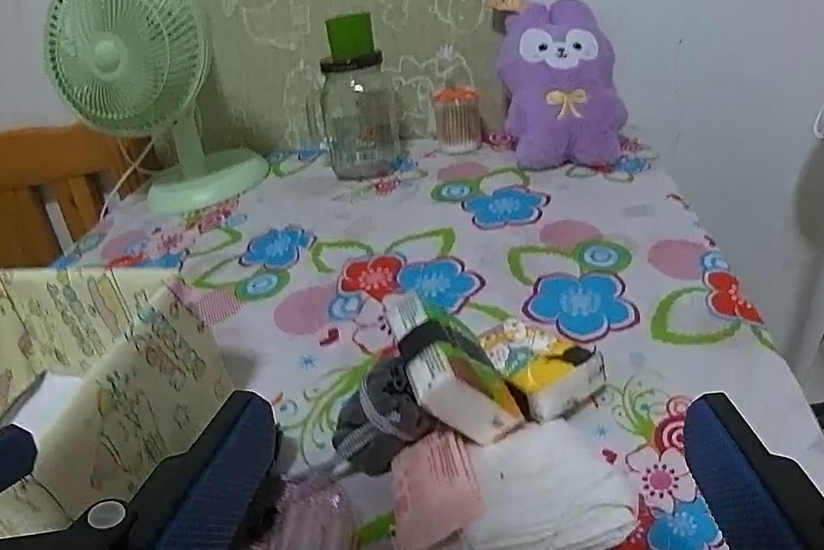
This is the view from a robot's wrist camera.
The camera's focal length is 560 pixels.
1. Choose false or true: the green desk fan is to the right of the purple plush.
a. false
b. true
a. false
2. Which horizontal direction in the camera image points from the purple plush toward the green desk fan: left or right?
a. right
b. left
b. left
